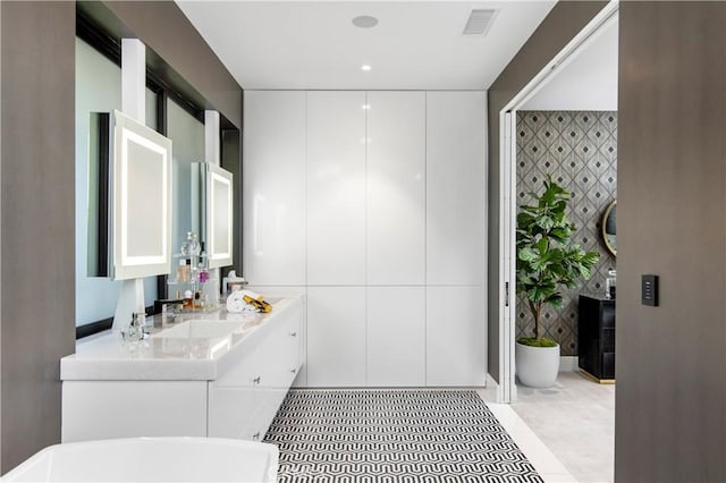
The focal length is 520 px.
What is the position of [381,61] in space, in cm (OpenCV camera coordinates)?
(13, -125, 365)

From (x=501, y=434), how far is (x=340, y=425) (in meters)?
1.03

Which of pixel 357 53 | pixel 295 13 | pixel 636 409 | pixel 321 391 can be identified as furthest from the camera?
pixel 321 391

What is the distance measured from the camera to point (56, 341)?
175cm

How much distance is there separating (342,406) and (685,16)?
3.18 m

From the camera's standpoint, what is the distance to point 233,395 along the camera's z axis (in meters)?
2.08

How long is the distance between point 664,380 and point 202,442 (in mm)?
1459

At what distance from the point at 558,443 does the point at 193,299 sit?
7.77 feet

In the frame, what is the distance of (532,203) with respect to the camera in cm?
496

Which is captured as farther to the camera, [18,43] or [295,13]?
[295,13]

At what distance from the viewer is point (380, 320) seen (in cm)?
432

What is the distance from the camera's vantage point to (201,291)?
320cm

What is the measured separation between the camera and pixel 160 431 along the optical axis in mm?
1800

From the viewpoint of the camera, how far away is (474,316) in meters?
4.33

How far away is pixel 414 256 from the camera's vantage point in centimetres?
432

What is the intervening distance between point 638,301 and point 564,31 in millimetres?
1482

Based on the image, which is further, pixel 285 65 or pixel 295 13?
pixel 285 65

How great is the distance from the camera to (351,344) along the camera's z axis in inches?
170

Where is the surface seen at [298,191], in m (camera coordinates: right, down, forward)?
(-0.53, -0.42, 4.32)

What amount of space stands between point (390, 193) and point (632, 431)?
273cm

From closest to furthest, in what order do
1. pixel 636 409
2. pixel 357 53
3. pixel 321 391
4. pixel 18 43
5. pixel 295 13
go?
pixel 18 43, pixel 636 409, pixel 295 13, pixel 357 53, pixel 321 391

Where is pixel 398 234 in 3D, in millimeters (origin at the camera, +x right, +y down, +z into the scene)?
(294, -61, 4312)

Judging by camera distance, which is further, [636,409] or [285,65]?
[285,65]
